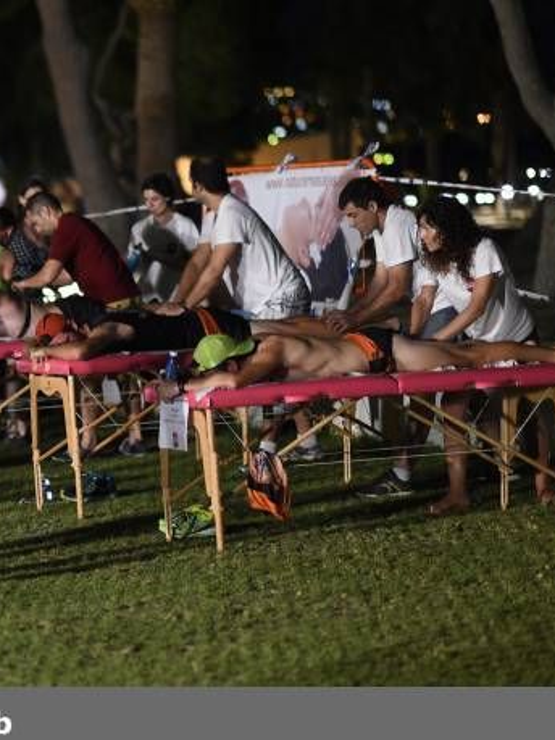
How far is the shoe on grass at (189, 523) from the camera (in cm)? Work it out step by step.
Opposite edges: (157, 525), (214, 518)
Real size ≈ 26.3 cm
Apparent size = √((214 - 157)² + (525 - 518)²) = 57 px
Focal length ≈ 3240 px
Depth = focal length · real size / apparent size = 3240 · 26.3 / 57 = 1494.9 cm
